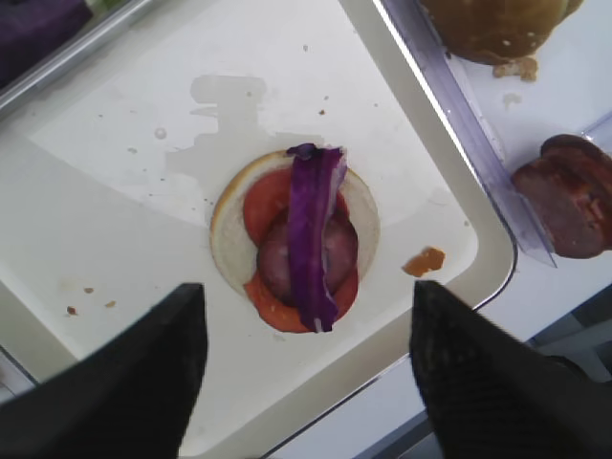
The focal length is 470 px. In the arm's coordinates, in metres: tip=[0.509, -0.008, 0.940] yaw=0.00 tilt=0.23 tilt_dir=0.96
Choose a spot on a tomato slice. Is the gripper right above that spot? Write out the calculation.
Tomato slice: at (266, 200)
Going straight down, the gripper lands at: (276, 222)
Error right in the image ≈ -0.004 m
Error up in the image ≈ 0.009 m
Image right, in the arm's axes = (cos(yaw), sin(yaw)) = (cos(0.00), sin(0.00)) = (1.000, 0.000)
Image up, in the arm's axes = (-sin(yaw), cos(yaw)) = (0.000, 1.000)
Move = error right · image right + error up · image up = -0.004 · (1.000, 0.000) + 0.009 · (0.000, 1.000) = (-0.004, 0.009) m
New position = tip + move = (0.509, -0.008) + (-0.004, 0.009) = (0.505, 0.001) m
Distance to move = √((-0.004)² + 0.009²) = 0.010 m
Lined up (within 0.02 m)? 0.010 < 0.02, so yes
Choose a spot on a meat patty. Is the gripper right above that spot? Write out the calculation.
Meat patty: at (340, 243)
Going straight down, the gripper lands at: (276, 222)
Error right in the image ≈ 0.031 m
Error up in the image ≈ -0.011 m
Image right, in the arm's axes = (cos(yaw), sin(yaw)) = (cos(0.00), sin(0.00)) = (1.000, 0.000)
Image up, in the arm's axes = (-sin(yaw), cos(yaw)) = (0.000, 1.000)
Move = error right · image right + error up · image up = 0.031 · (1.000, 0.000) + (-0.011) · (0.000, 1.000) = (0.031, -0.011) m
New position = tip + move = (0.509, -0.008) + (0.031, -0.011) = (0.540, -0.019) m
Distance to move = √(0.031² + (-0.011)²) = 0.033 m
Lined up (within 0.02 m)? 0.033 ≥ 0.02, so no
